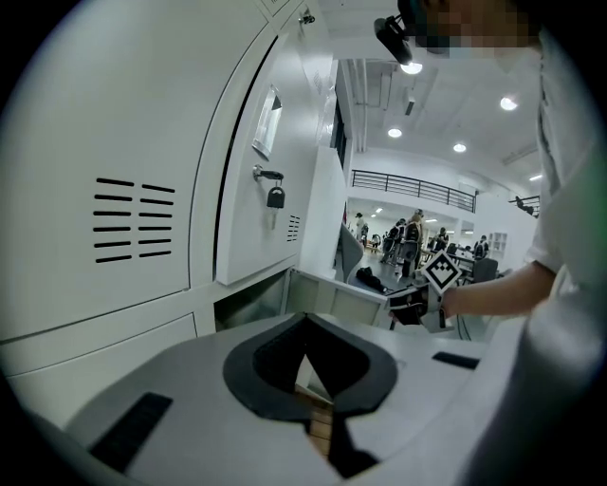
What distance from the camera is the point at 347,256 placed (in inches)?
32.83

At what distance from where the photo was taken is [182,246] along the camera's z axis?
116 mm

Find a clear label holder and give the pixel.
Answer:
[267, 124]

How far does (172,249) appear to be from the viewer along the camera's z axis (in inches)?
4.18

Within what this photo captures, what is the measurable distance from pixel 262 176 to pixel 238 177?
0.034m

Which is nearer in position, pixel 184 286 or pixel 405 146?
pixel 184 286

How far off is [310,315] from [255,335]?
43 millimetres

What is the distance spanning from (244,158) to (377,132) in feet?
23.739

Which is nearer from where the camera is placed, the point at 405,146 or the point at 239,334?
the point at 239,334

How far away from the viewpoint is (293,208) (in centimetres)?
31.1

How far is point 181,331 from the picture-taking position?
0.118 m

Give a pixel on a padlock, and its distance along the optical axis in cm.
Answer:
(276, 198), 17.0 cm

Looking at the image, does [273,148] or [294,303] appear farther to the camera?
[294,303]

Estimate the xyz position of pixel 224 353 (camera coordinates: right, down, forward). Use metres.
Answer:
(-0.037, 0.051, 0.052)

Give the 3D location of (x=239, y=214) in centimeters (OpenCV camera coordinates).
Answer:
(-7.5, -3.4, 15.7)

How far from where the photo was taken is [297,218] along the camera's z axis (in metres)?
0.351

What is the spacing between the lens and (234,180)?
0.145 meters

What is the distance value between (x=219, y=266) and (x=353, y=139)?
23.871 ft

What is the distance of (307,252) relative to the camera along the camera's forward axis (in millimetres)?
455
